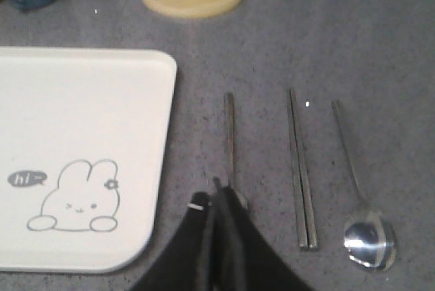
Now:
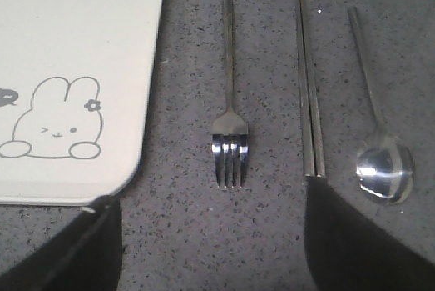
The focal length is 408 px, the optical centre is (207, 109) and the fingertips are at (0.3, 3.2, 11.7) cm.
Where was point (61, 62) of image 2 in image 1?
[84, 147]
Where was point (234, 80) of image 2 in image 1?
[234, 162]
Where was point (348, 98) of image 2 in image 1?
[335, 178]
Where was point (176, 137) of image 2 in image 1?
[184, 212]
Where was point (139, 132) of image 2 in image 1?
[151, 208]
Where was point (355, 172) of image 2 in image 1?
[344, 243]
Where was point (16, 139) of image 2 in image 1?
[43, 214]
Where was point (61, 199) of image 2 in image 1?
[82, 267]
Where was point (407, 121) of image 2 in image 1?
[388, 197]
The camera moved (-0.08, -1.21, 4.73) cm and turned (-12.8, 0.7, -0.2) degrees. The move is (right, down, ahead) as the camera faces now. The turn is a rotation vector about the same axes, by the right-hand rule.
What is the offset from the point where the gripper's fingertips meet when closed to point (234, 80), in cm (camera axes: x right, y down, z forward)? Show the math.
In image 1: (234, 162)
Lens distortion: small
Corrected for the turn = (234, 162) rotated by (12.8, -0.7, 0.2) degrees = (229, 71)
Parallax in y = 71 - 80 = -9 px, too small to triangulate
Estimated depth: about 31.4 cm
Right of the camera = (x - centre x) * depth / focal length = (234 - 207) * 31.4 / 408 = 2.1 cm
Down from the camera = (y - centre y) * depth / focal length = (80 - 109) * 31.4 / 408 = -2.2 cm
From the fingertips = (right, down, depth) - fingertips = (2.1, -2.2, 31.4) - (0.3, 3.2, 11.7) = (1.8, -5.4, 19.7) cm
If I closed now, would that point be between the fingertips? no
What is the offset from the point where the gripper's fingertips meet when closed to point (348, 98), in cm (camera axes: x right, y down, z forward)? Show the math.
In image 1: (335, 178)
Lens distortion: small
Corrected for the turn = (335, 178) rotated by (12.8, -0.7, 0.2) degrees = (328, 87)
Parallax in x = 328 - 348 = -20 px
Pixels from centre = 328 - 207 = 121 px
Depth = (focal length * move right - pixels from centre * move ahead) / parallax = (408 * (-0.08) - 121 * 4.73) / (-20) = (-32.64 - 572.33) / (-20) = -604.97 / (-20) = 30.2 cm
Right of the camera = (x - centre x) * depth / focal length = (348 - 207) * 30.2 / 408 = 10.4 cm
Down from the camera = (y - centre y) * depth / focal length = (98 - 109) * 30.2 / 408 = -0.8 cm
From the fingertips = (right, down, depth) - fingertips = (10.4, -0.8, 30.2) - (0.3, 3.2, 11.7) = (10.1, -4.0, 18.5) cm
If I closed now, would that point be between the fingertips? no
